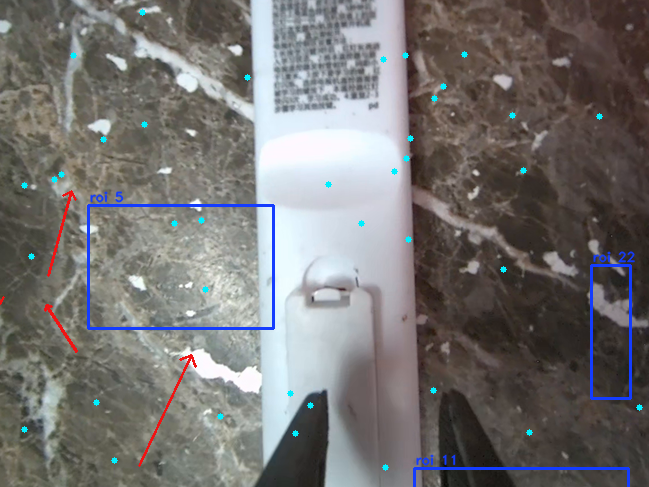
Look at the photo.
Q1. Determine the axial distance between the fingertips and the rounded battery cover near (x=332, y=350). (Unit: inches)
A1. approximately 0.7 inches

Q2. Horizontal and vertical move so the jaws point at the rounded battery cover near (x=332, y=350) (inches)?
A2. 0.5 inches left, 0.0 inches up

